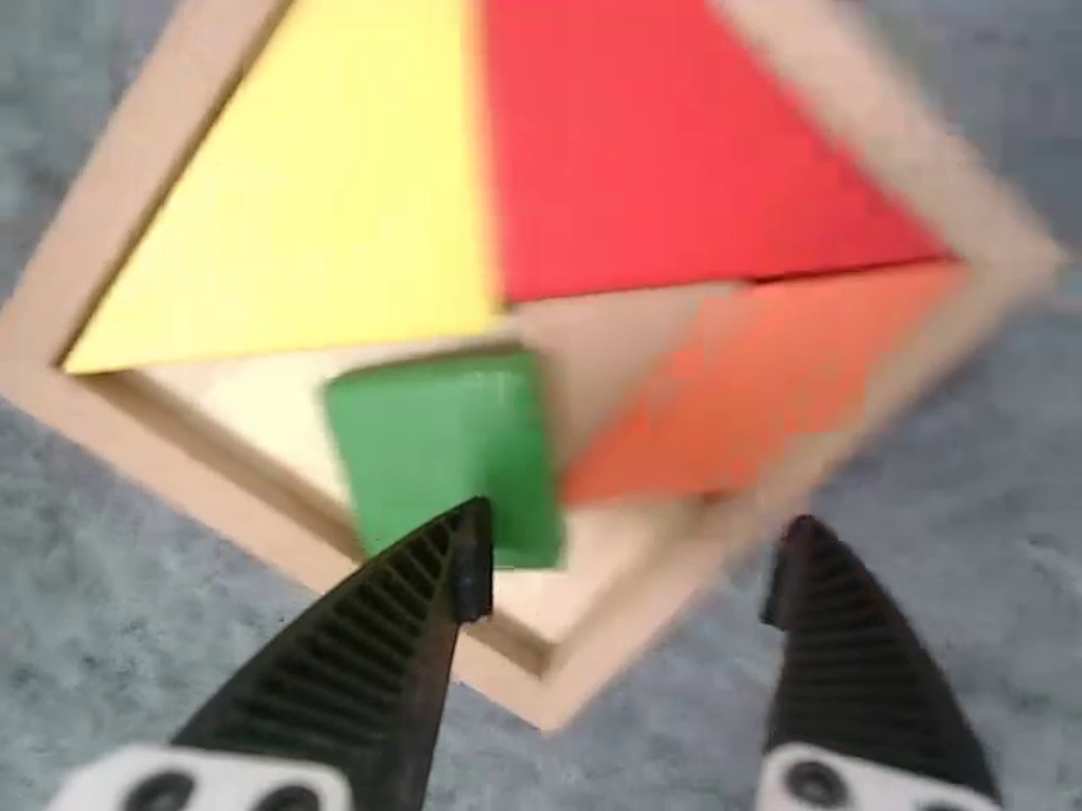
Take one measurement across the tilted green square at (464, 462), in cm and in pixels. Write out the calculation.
Real size ≈ 3.6 cm
Edge pixels: (348, 480), (552, 450)
Size in pixels = √((552 − 348)² + (480 − 450)²) = 206 px
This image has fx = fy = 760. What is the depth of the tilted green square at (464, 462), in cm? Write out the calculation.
Distance from the camera = focal length × real size / size in pixels = 760 × 3.6 / 206 = 13.3 cm
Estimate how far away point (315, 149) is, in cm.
11.2
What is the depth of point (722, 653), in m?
0.155
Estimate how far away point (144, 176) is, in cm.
11.5
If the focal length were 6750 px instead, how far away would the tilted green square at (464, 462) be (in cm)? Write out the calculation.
Distance from the camera = focal length × real size / size in pixels = 6750 × 3.6 / 206 = 118.0 cm
